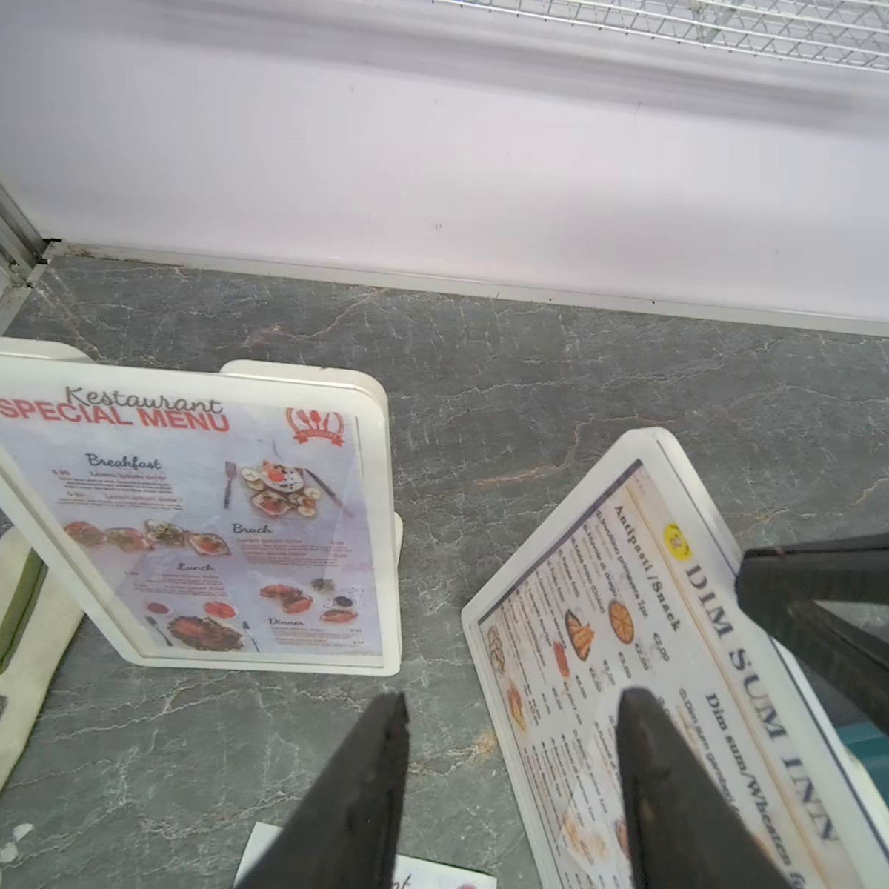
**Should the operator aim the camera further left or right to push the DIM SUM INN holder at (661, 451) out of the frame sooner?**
left

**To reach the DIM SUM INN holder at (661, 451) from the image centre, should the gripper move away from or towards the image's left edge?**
away from

